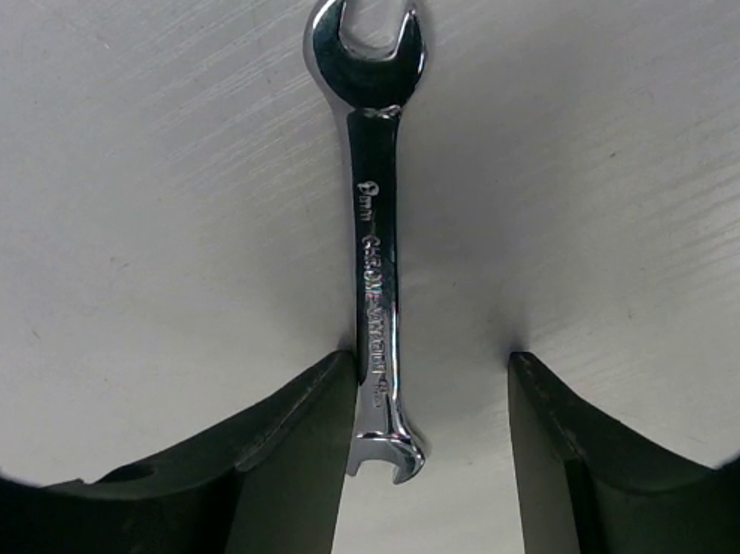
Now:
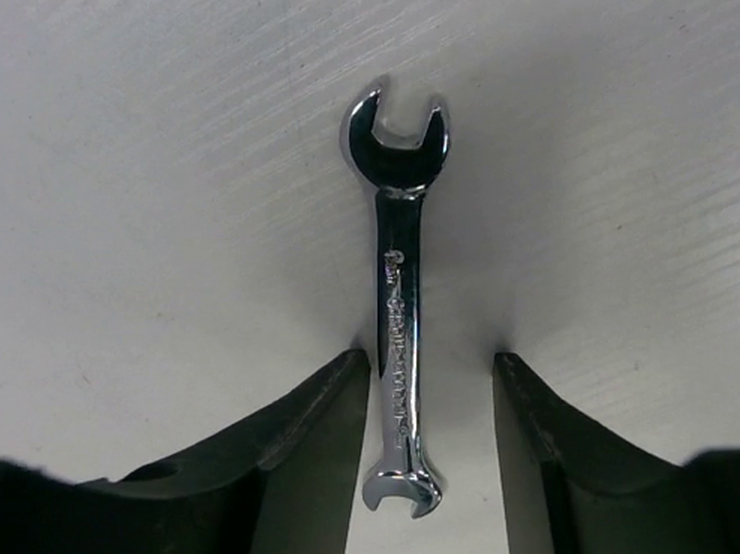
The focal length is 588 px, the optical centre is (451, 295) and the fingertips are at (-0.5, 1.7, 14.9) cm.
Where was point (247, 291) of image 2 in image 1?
[210, 233]
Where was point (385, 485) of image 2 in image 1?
[365, 448]
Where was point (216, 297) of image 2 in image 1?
[174, 239]
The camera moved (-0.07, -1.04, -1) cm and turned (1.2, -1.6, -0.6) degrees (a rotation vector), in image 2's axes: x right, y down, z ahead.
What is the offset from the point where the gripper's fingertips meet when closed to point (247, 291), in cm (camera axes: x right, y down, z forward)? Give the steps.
Match in image 1: (210, 233)
Lens distortion: small
Corrected for the turn = (210, 233) rotated by (-1.2, 1.6, 0.6) degrees = (230, 244)
Parallax in y = 244 - 291 = -47 px
Pixels from centre = 244 - 295 = -51 px
Depth = (focal length × move down - pixels from centre × move ahead) / parallax = (588 × (-1.04) - (-51) × (-1)) / (-47) = (-611.52 - 51) / (-47) = -662.52 / (-47) = 14.1 cm
Right of the camera = (x - centre x) × depth / focal length = (247 - 451) × 14.1 / 588 = -4.9 cm
Down from the camera = (y - centre y) × depth / focal length = (291 - 295) × 14.1 / 588 = -0.1 cm
Offset = (right, down, depth) - fingertips = (-4.9, -0.1, 14.1) - (-0.5, 1.7, 14.9) = (-4.4, -1.8, -0.8) cm
Between the fingers? maybe
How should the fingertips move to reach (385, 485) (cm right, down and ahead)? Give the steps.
Match in image 1: (365, 448)
Lens distortion: small
Corrected for the turn = (365, 448) rotated by (-1.2, 1.6, 0.6) degrees = (380, 460)
Parallax in y = 460 - 485 = -25 px
Pixels from centre = 460 - 295 = 165 px
Depth = (focal length × move down - pixels from centre × move ahead) / parallax = (588 × (-1.04) - 165 × (-1)) / (-25) = (-611.52 - (-165)) / (-25) = -446.52 / (-25) = 17.9 cm
Right of the camera = (x - centre x) × depth / focal length = (385 - 451) × 17.9 / 588 = -2.0 cm
Down from the camera = (y - centre y) × depth / focal length = (485 - 295) × 17.9 / 588 = 5.8 cm
Offset = (right, down, depth) - fingertips = (-2.0, 5.8, 17.9) - (-0.5, 1.7, 14.9) = (-1.5, 4.1, 3.0) cm
Between the fingers? no
